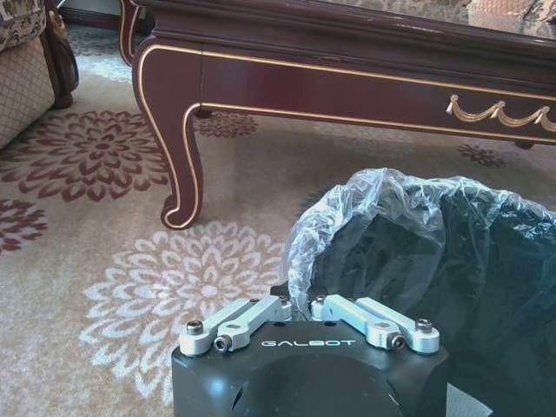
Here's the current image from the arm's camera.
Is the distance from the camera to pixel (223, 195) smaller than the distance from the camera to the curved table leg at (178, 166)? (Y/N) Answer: N
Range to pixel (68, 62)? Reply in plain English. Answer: The range from the camera to pixel (68, 62) is 120.0 centimeters.
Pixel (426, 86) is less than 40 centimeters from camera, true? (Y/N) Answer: N
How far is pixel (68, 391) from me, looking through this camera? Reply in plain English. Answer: From the lens, pixel (68, 391) is about 50.9 centimeters away.
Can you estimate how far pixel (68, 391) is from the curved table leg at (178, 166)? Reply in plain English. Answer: The curved table leg at (178, 166) and pixel (68, 391) sit about 44.1 centimeters from each other.
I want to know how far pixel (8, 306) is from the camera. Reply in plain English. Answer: Seen from the camera, pixel (8, 306) lies at a depth of 60.4 centimeters.
